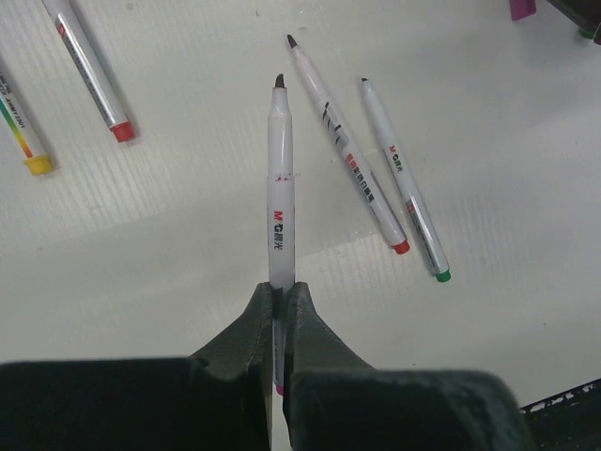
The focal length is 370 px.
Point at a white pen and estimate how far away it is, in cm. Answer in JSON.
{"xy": [331, 115], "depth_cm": 19.2}
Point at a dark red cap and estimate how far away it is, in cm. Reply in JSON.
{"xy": [124, 132], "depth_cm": 17.8}
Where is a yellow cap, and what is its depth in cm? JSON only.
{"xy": [38, 164], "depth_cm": 17.4}
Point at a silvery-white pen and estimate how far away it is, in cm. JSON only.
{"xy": [280, 176], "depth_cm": 12.3}
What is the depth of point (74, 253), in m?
0.19
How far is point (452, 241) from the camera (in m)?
0.23
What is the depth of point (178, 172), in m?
0.19
